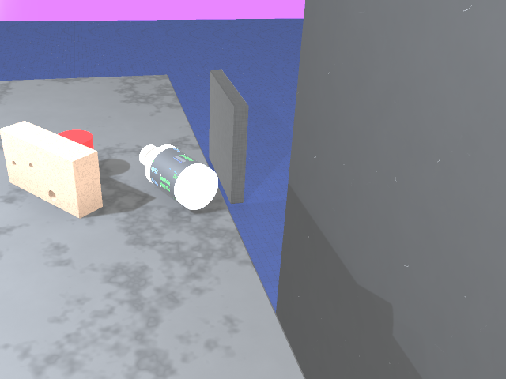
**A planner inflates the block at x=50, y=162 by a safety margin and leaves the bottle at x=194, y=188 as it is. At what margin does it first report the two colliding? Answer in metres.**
0.065

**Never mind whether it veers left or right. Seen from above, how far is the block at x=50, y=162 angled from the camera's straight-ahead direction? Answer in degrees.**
57

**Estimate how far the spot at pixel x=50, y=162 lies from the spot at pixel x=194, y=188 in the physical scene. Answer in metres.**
0.172

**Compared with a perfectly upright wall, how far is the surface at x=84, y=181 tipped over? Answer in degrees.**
0

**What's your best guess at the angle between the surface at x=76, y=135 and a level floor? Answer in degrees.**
0

